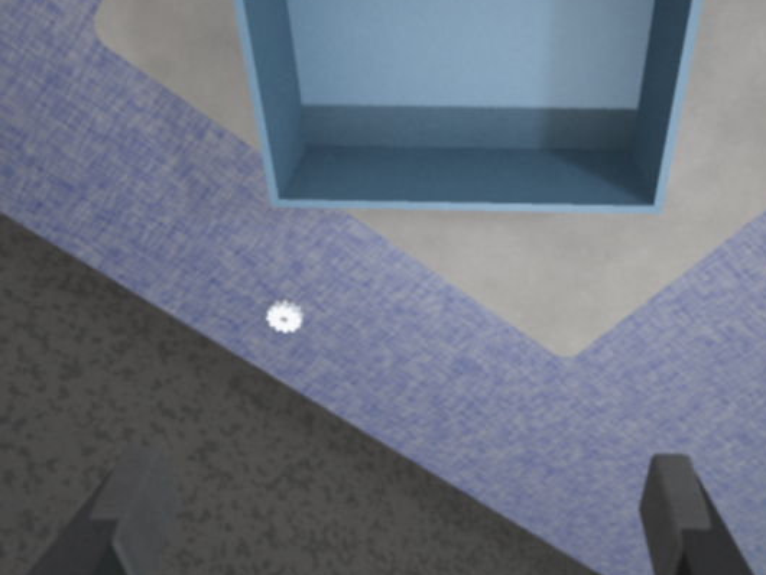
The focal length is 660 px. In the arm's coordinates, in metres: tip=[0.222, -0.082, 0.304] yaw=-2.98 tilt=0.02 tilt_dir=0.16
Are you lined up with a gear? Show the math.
Gear: pixel (285, 315)
Going straight down, the gripper lands at: (465, 12)
Error right in the picture: about -0.135 m
Error up in the picture: about -0.224 m
Picture right, in the arm's axes = (cos(yaw), sin(yaw)) = (cos(-2.98), sin(-2.98)) = (-0.987, -0.161)
Picture up, in the arm's axes = (-sin(yaw), cos(yaw)) = (0.161, -0.987)
Move = error right * picture right + error up * picture up = -0.135 * (-0.987, -0.161) + (-0.224) * (0.161, -0.987) = (0.097, 0.243) m
Goal = tip + move = (0.222, -0.082) + (0.097, 0.243) = (0.319, 0.161) m
Length of the move = sqrt(0.097^2 + 0.243^2) = 0.262 m
Lined up (within 0.02 m)? 0.262 >= 0.02, so no
